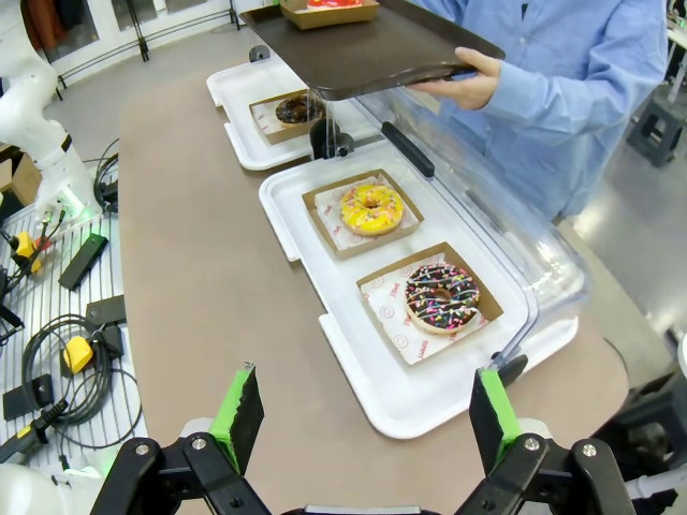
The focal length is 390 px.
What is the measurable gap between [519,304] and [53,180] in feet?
3.329

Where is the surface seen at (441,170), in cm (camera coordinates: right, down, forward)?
(9.5, -9.5, 36.3)

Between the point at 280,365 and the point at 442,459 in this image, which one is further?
the point at 280,365

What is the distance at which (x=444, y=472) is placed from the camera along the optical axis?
1.225 feet

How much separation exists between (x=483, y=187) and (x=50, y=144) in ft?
2.979

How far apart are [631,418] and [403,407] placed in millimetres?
986

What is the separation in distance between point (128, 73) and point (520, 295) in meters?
3.662

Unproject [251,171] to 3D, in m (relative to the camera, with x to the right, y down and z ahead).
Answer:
(-0.165, -0.172, 0.668)

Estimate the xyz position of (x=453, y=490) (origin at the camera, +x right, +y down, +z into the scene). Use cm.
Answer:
(11.8, 24.2, 36.0)

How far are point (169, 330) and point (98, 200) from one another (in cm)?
57.8

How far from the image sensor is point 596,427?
385 mm

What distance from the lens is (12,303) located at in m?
0.701

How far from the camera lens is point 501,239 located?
0.317m

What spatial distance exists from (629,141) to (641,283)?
4.545ft

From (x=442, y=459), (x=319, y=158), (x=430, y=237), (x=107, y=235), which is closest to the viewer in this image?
(x=442, y=459)

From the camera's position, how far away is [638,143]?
86.30 inches

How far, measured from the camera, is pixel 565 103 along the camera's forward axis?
39.8cm

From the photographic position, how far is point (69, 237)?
80.7cm

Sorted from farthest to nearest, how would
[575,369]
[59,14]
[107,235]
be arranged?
[59,14]
[107,235]
[575,369]

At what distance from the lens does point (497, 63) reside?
0.396 m

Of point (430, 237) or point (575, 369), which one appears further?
point (430, 237)

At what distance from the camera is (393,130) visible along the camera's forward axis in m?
0.394

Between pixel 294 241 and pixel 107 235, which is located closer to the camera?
pixel 294 241
